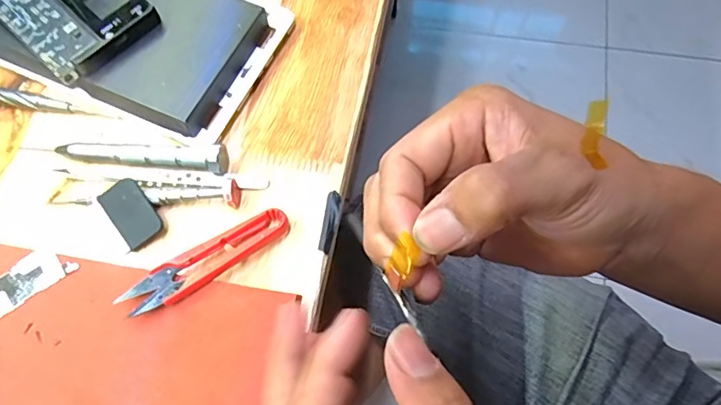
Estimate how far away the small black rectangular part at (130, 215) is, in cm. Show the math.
Opposite edges: (112, 184), (150, 243)
True span parallel to the image plane ~ 4.2 cm
Span in the image = sqrt((150 - 112)**2 + (243 - 184)**2) = 70 px
Focal length ~ 490 px
Depth = focal length * true span / span in the image = 490 * 4.2 / 70 = 29.4 cm
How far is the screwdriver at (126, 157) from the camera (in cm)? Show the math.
Opposite edges: (24, 149), (226, 152)
True span parallel to the image plane ~ 12.5 cm
Span in the image = sqrt((226 - 24)**2 + (152 - 149)**2) = 202 px
Depth = focal length * true span / span in the image = 490 * 12.5 / 202 = 30.3 cm
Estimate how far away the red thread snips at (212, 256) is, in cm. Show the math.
Opposite edges: (115, 304), (285, 212)
True span parallel to the image plane ~ 11.1 cm
Span in the image = sqrt((285 - 115)**2 + (304 - 212)**2) = 193 px
Depth = focal length * true span / span in the image = 490 * 11.1 / 193 = 28.2 cm
